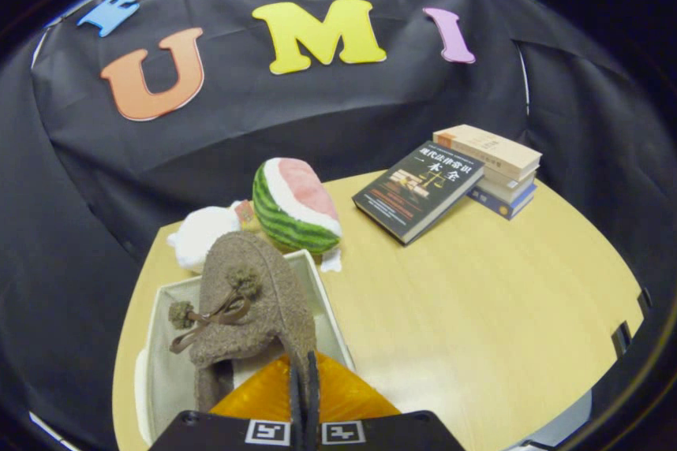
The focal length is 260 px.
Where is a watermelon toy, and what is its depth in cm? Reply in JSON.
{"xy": [294, 206], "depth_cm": 42.1}
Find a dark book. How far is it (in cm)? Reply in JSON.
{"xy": [413, 192], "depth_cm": 48.1}
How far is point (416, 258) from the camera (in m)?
0.440
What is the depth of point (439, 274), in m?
0.397
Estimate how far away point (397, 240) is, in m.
0.486
